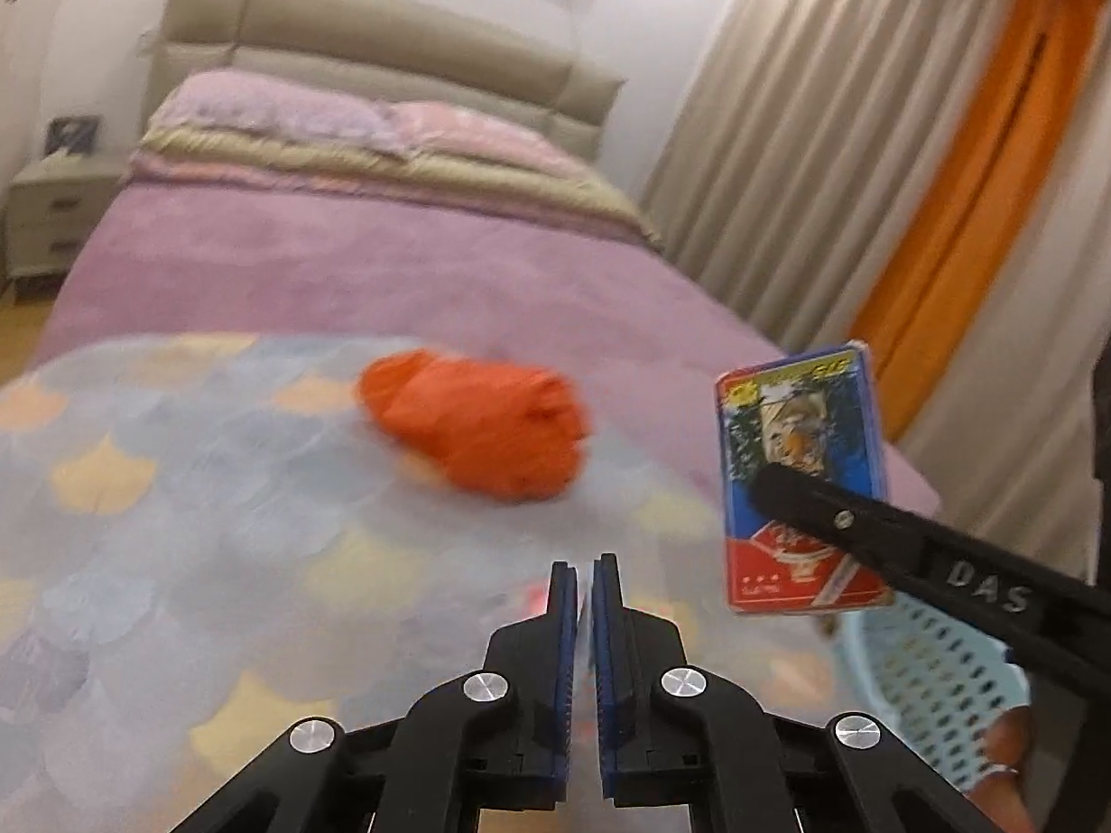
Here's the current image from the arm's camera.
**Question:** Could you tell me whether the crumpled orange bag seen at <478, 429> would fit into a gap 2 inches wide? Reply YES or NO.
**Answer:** NO.

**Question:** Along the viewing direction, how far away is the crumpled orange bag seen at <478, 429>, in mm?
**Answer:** 282 millimetres.

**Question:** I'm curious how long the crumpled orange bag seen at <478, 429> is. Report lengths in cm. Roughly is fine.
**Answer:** 13 centimetres.

